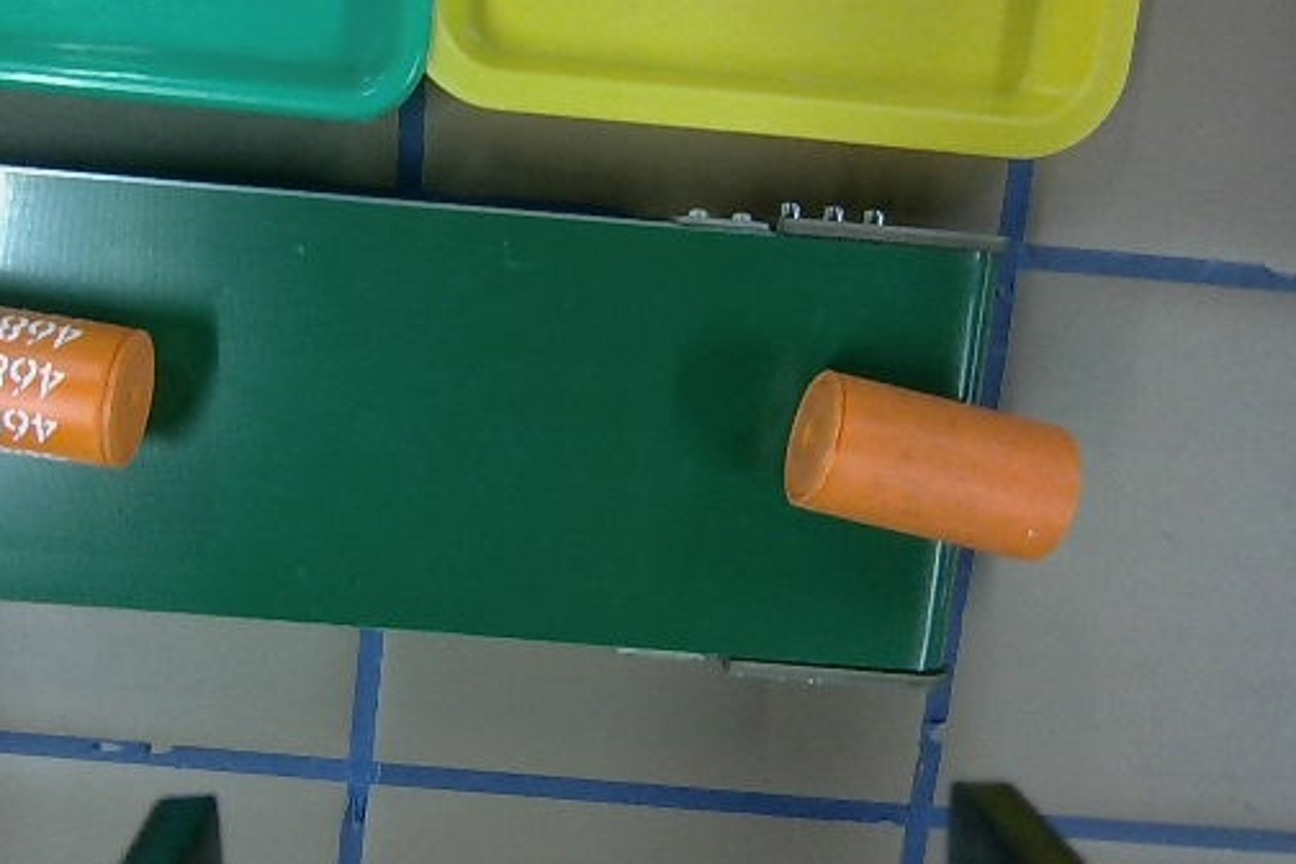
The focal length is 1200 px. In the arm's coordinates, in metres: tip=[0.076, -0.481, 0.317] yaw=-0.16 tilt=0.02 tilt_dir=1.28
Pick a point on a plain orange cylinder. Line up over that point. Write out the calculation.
Plain orange cylinder: pixel (885, 456)
Spot straight below the gripper: (523, 488)
Error right in the picture ≈ 0.115 m
Error up in the picture ≈ 0.013 m
Picture right, in the arm's axes = (cos(yaw), sin(yaw)) = (cos(-0.16), sin(-0.16)) = (0.987, -0.159)
Picture up, in the arm's axes = (-sin(yaw), cos(yaw)) = (0.159, 0.987)
Move = error right * picture right + error up * picture up = 0.115 * (0.987, -0.159) + 0.013 * (0.159, 0.987) = (0.116, -0.005) m
Goal = tip + move = (0.076, -0.481) + (0.116, -0.005) = (0.192, -0.486) m
Length of the move = sqrt(0.116^2 + (-0.005)^2) = 0.116 m
Lined up already (within 0.02 m)? 0.116 >= 0.02, so no
